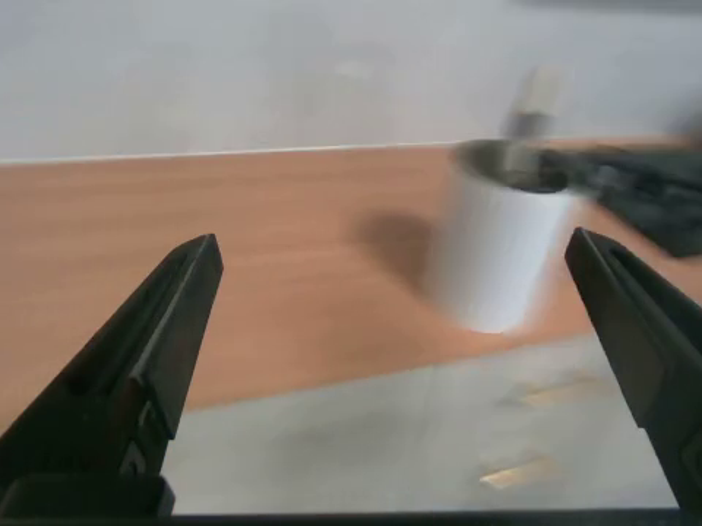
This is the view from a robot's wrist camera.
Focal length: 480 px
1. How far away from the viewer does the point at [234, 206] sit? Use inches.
Depth: 30.5 inches.
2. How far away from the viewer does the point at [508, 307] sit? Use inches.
Depth: 22.3 inches.
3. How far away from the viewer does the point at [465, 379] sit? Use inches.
Depth: 24.9 inches.
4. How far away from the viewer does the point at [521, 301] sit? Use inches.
Depth: 22.1 inches.
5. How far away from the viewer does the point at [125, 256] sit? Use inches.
Depth: 25.4 inches.
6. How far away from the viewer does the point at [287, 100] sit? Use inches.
Depth: 37.1 inches.
